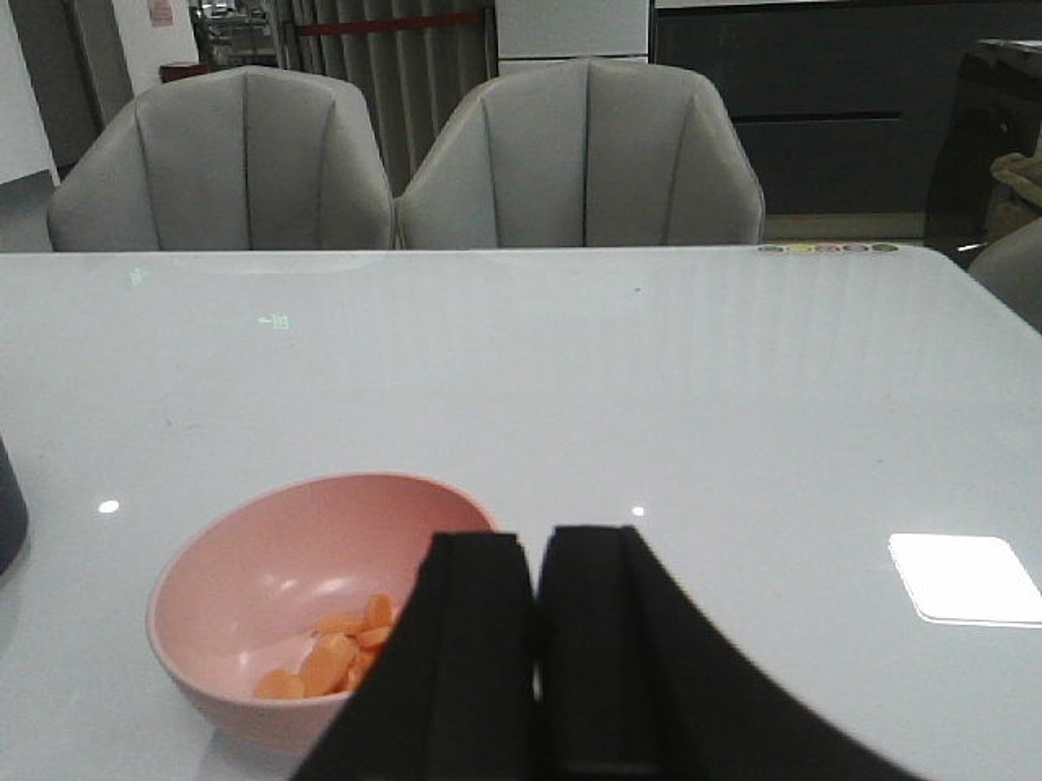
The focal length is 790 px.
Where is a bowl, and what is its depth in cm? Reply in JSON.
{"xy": [302, 554], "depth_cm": 37.7}
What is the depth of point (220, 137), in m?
1.135
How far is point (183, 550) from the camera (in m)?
0.341
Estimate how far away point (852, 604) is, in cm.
37.2
